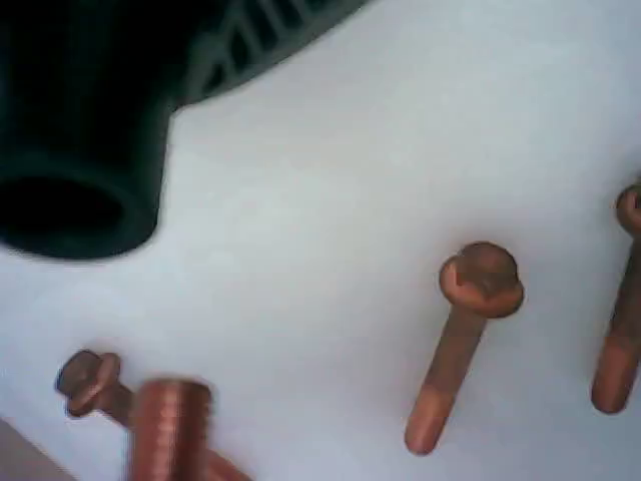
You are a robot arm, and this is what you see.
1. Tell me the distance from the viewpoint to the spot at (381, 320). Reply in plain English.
In this image, the depth of the spot at (381, 320) is roughly 5.3 inches.
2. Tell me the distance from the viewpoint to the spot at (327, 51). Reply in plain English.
In this image, the depth of the spot at (327, 51) is roughly 4.3 inches.
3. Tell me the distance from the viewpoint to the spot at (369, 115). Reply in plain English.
In this image, the depth of the spot at (369, 115) is roughly 4.5 inches.
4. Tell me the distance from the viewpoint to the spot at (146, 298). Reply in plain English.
In this image, the depth of the spot at (146, 298) is roughly 5.5 inches.
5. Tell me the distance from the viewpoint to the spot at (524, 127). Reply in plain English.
In this image, the depth of the spot at (524, 127) is roughly 4.3 inches.
